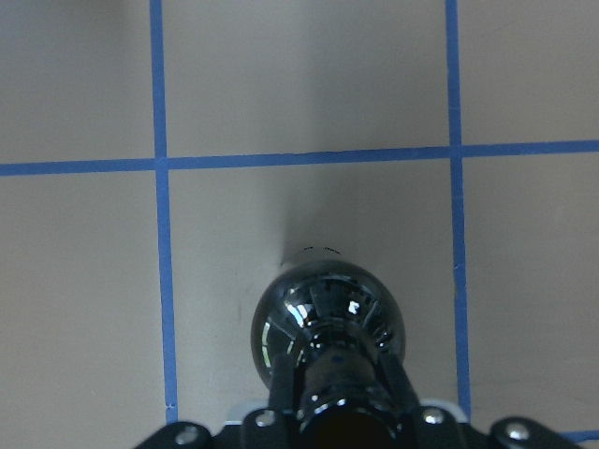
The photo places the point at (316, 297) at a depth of 19.4 cm.
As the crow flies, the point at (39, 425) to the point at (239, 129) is 29.3 cm.
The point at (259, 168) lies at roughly 35.1 cm from the camera.
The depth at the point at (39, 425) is 35.4 cm.
